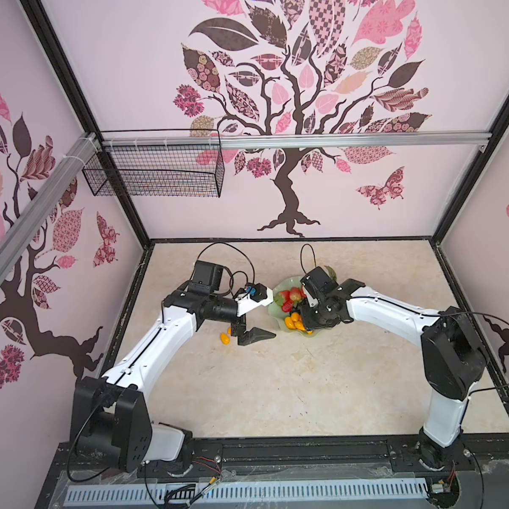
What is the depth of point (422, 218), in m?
1.24
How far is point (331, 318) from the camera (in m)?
0.76
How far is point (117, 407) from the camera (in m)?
0.41
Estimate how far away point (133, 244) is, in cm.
120.4
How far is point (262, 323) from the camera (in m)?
1.00
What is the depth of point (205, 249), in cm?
66.3
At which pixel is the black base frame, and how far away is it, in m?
(506, 469), 0.743 m
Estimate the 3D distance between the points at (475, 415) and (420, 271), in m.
0.49
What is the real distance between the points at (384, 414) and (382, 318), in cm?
39.2
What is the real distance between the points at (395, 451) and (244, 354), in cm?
47.1
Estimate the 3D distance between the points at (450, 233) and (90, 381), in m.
1.26
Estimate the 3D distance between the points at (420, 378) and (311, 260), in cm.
53.2
